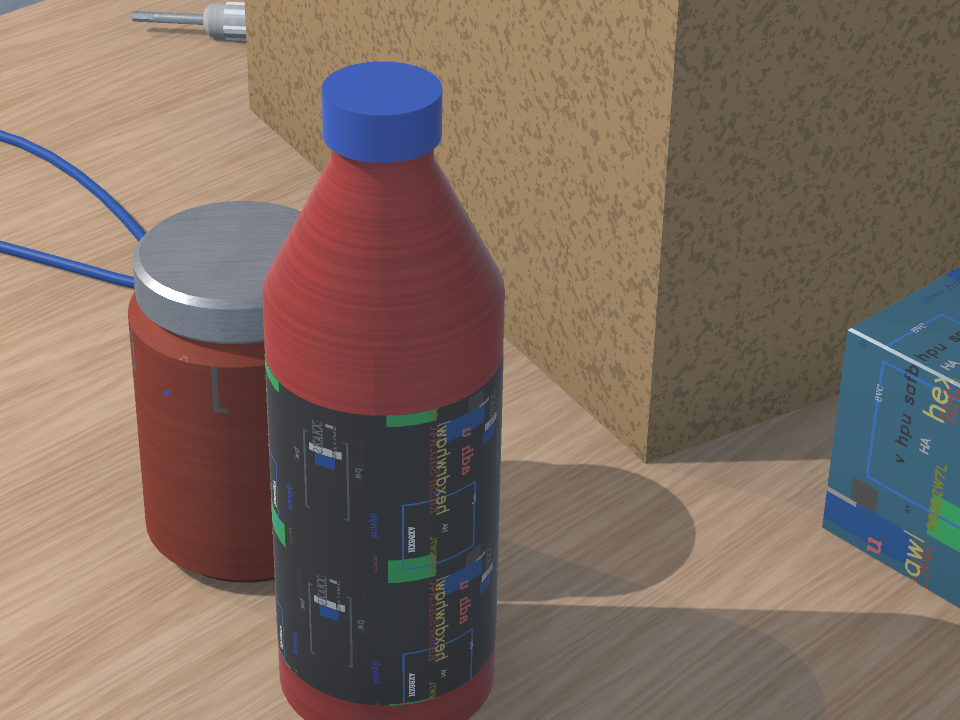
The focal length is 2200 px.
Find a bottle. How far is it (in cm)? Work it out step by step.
Pixel: (384, 419)
Endpoints: (266, 390), (502, 390)
Apparent span = 502 - 266 = 236 px
Actual span: about 6.2 cm
Distance from the camera = focal length * actual span / apparent span = 2200 * 6.2 / 236 = 57.8 cm
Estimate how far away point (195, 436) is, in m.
0.65
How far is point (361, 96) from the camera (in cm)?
54.0
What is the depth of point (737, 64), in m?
0.67
